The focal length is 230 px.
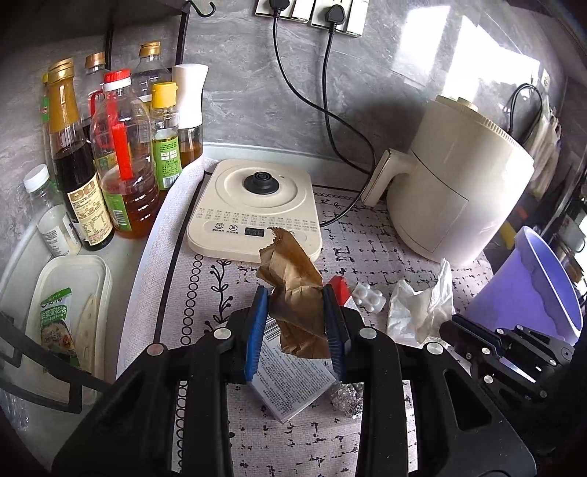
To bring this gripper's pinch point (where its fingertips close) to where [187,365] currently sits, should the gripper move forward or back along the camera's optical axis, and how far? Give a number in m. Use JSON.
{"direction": "back", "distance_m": 0.066}

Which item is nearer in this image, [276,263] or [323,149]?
[276,263]

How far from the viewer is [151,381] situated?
50mm

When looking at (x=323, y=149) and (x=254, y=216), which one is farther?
(x=323, y=149)

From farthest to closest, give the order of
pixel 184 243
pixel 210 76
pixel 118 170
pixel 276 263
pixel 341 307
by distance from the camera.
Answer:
pixel 210 76 > pixel 184 243 > pixel 118 170 > pixel 276 263 > pixel 341 307

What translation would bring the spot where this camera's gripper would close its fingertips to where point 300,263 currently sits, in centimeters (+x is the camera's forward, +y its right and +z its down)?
(0.4, 0.5, -1.8)

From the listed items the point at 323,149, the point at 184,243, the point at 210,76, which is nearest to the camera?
the point at 184,243

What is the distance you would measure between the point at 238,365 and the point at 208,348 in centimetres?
1.2

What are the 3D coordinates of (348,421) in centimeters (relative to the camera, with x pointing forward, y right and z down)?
(15.7, 5.3, 17.9)

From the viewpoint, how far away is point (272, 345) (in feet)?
0.608

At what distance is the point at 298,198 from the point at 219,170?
14.6 centimetres

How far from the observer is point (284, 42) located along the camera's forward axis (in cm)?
27.0

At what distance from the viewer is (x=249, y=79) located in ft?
1.028

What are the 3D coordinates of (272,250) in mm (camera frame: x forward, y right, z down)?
(143, -13, 10)

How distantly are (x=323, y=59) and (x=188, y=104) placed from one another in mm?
232

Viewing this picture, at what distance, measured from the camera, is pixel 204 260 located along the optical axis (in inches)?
10.40

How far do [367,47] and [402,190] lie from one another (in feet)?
0.892

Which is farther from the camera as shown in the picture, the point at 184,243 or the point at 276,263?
the point at 184,243

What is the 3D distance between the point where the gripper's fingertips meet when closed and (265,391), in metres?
0.100

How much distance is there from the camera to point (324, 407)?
0.548 feet

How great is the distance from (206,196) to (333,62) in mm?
309

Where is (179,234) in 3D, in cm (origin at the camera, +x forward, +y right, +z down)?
(28.1, -15.5, -0.1)

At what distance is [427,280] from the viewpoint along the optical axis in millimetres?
314

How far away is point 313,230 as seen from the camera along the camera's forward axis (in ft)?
0.979

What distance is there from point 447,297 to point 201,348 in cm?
18.1

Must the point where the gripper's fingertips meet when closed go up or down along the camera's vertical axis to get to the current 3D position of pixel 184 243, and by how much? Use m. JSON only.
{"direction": "up", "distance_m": 0.023}

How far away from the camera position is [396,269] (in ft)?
1.042
